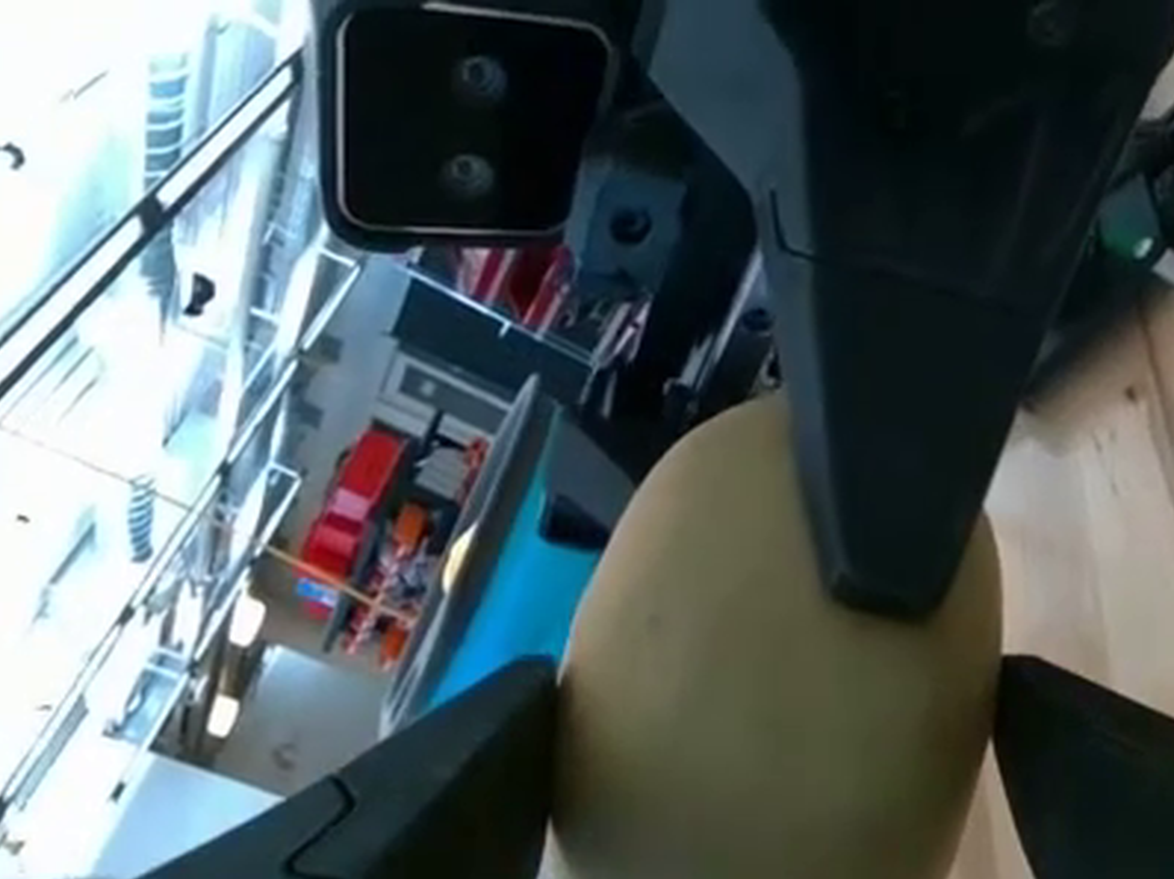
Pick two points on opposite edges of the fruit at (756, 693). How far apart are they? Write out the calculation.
Physical span ≈ 4.5 cm
Endpoints: (573, 632), (979, 768)
Apparent span = sqrt((979 - 573)^2 + (768 - 632)^2) = 428 px
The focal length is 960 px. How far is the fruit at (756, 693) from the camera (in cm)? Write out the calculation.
Depth = focal length * physical span / apparent span = 960 * 4.5 / 428 = 10.1 cm
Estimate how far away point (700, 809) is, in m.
0.092
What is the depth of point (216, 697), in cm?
528.3
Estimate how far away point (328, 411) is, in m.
5.389
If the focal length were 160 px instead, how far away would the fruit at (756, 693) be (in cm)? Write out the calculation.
Depth = focal length * physical span / apparent span = 160 * 4.5 / 428 = 1.7 cm
